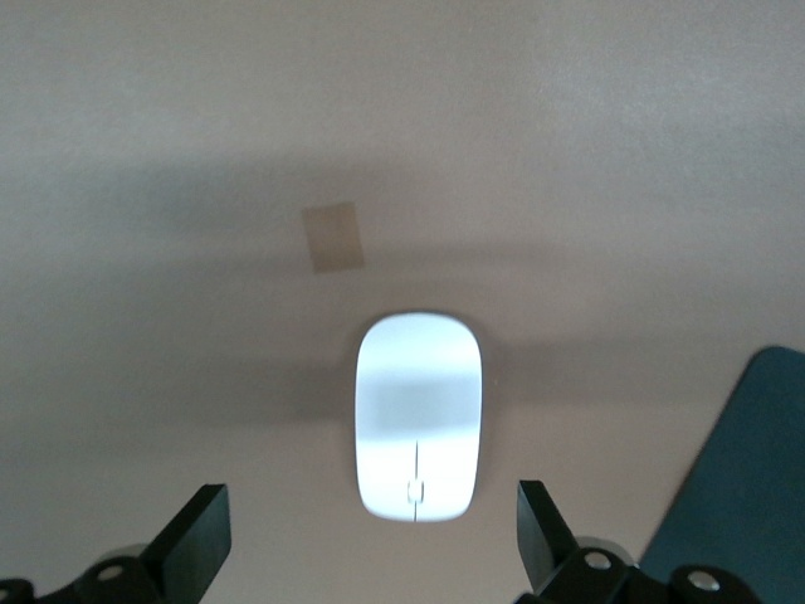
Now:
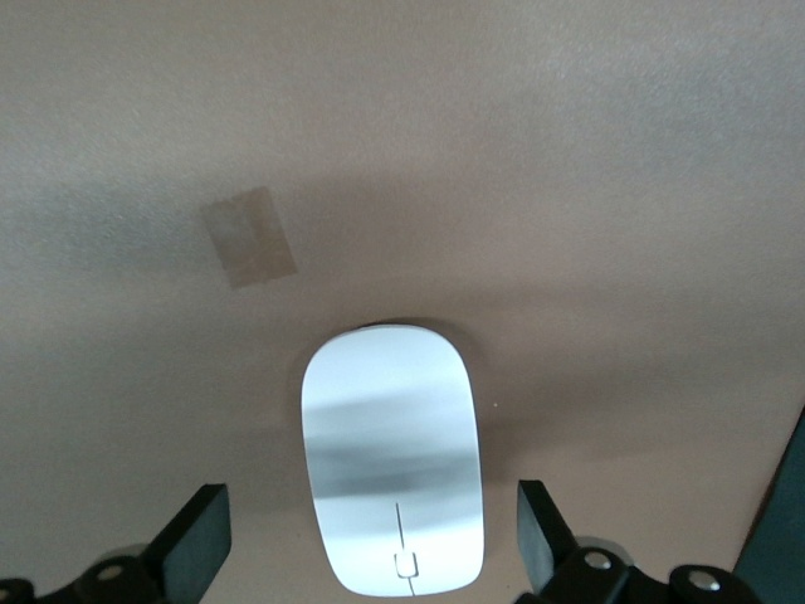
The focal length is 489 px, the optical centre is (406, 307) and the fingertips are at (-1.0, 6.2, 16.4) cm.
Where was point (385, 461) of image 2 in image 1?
[413, 411]
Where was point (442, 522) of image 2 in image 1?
[447, 460]
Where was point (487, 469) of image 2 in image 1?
[485, 428]
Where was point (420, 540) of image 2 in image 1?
[430, 471]
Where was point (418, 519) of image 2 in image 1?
[431, 455]
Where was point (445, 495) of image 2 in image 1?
[453, 441]
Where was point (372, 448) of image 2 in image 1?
[404, 403]
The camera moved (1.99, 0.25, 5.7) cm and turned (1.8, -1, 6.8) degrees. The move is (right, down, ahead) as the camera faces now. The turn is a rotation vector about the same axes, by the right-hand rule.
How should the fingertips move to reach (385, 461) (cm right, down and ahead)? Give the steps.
Same point in image 1: (413, 411)
Lens distortion: small
Without the rotation = (413, 411) rotated by (-1.8, 1, -6.8) degrees = (435, 425)
Disparity in x = 435 - 385 = 50 px
Pixels from centre = 435 - 406 = 29 px
Depth = (focal length × move right - pixels from centre × move ahead) / disparity = (489 × 1.99 - 29 × 5.7) / 50 = (973.11 - 165.3) / 50 = 807.81 / 50 = 16.2 cm
Right of the camera = (x - centre x) × depth / focal length = (385 - 406) × 16.2 / 489 = -0.7 cm
Down from the camera = (y - centre y) × depth / focal length = (461 - 307) × 16.2 / 489 = 5.1 cm
Offset = (right, down, depth) - fingertips = (-0.7, 5.1, 16.2) - (-1.0, 6.2, 16.4) = (0.3, -1.1, -0.2) cm
Is that point where the fingertips would close? maybe
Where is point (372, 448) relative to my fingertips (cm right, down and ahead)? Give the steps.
Same point in image 1: (404, 403)
Lens distortion: small
Without the rotation = (404, 403) rotated by (-1.8, 1, -6.8) degrees = (425, 418)
Disparity in x = 425 - 372 = 53 px
Pixels from centre = 425 - 406 = 19 px
Depth = (focal length × move right - pixels from centre × move ahead) / disparity = (489 × 1.99 - 19 × 5.7) / 53 = (973.11 - 108.3) / 53 = 864.81 / 53 = 16.3 cm
Right of the camera = (x - centre x) × depth / focal length = (372 - 406) × 16.3 / 489 = -1.1 cm
Down from the camera = (y - centre y) × depth / focal length = (448 - 307) × 16.3 / 489 = 4.7 cm
Offset = (right, down, depth) - fingertips = (-1.1, 4.7, 16.3) - (-1.0, 6.2, 16.4) = (-0.1, -1.5, -0.1) cm
Is that point where the fingertips would close? maybe
